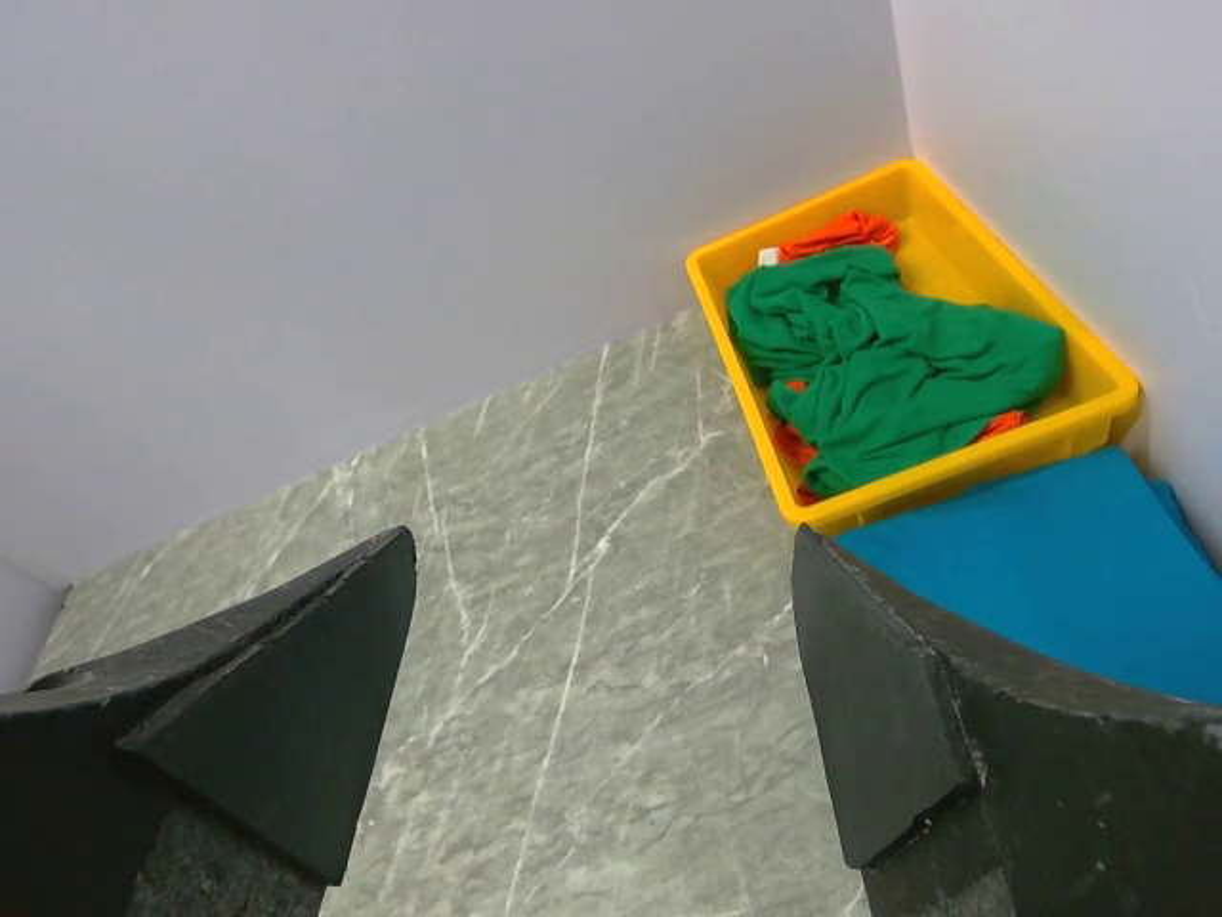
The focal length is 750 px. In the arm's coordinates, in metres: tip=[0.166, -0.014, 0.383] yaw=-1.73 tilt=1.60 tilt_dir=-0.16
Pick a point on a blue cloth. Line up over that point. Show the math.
Blue cloth: pixel (1075, 558)
Going straight down, the gripper lands at: (894, 911)
Gap right in the picture ≈ 0.154 m
Gap up in the picture ≈ 0.181 m
Picture right, in the arm's axes = (cos(yaw), sin(yaw)) = (cos(-1.73), sin(-1.73)) = (-0.159, -0.987)
Picture up, in the arm's axes = (-sin(yaw), cos(yaw)) = (0.987, -0.159)
Move = gap right × picture right + gap up × picture up = 0.154 × (-0.159, -0.987) + 0.181 × (0.987, -0.159) = (0.154, -0.181) m
Target = tip + move = (0.166, -0.014) + (0.154, -0.181) = (0.320, -0.195) m
Length of the move = √(0.154² + (-0.181)²) = 0.238 m
Lined up already (within 0.02 m)? 0.238 ≥ 0.02, so no
